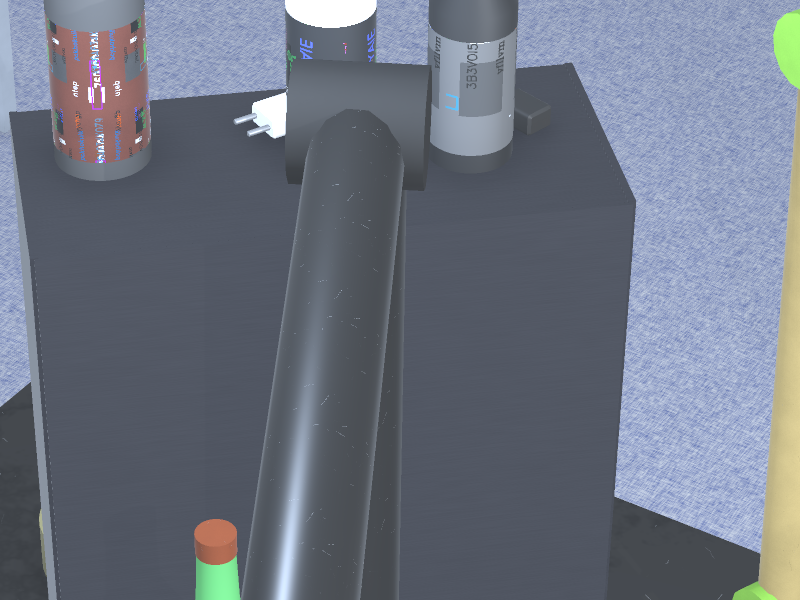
The spot at pixel (39, 355) has a depth from the camera of 6 ft.
The spot at pixel (66, 2) has a depth from the camera of 6 ft.
The spot at pixel (513, 588) has a depth from the camera of 7 ft.
The spot at pixel (395, 318) has a depth from the camera of 6 ft.
The spot at pixel (556, 595) has a depth from the camera of 7 ft.
